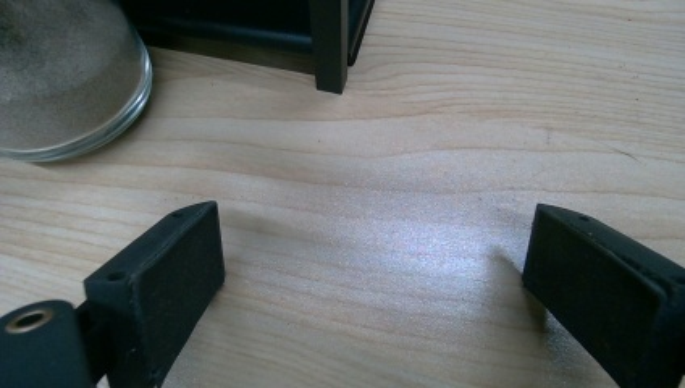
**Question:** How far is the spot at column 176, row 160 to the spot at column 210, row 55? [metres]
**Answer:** 0.071 m

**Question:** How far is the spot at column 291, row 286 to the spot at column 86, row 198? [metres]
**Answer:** 0.102 m

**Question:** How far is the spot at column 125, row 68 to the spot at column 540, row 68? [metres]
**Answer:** 0.214 m

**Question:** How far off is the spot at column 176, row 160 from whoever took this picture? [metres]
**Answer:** 0.166 m

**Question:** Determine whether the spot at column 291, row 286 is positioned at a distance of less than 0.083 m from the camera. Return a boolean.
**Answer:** false

